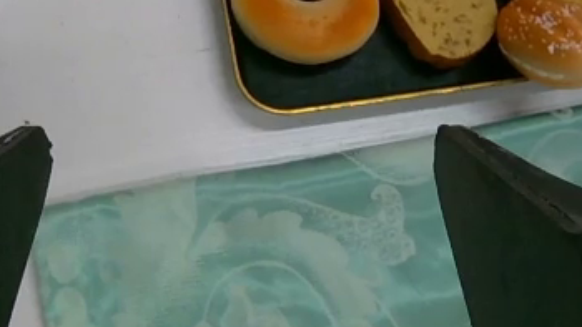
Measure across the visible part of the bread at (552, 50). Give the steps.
Real span ≈ 5.3 cm
Endpoints: (544, 84), (565, 2)
Span in the image = √((565 - 544)² + (84 - 2)²) = 85 px
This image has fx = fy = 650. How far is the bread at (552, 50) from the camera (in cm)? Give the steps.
Depth = focal length · real span / span in the image = 650 · 5.3 / 85 = 40.5 cm
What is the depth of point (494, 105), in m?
0.45
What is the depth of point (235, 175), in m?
0.40
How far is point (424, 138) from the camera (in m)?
0.43
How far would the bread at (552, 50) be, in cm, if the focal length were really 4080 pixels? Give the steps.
Depth = focal length · real span / span in the image = 4080 · 5.3 / 85 = 254.4 cm
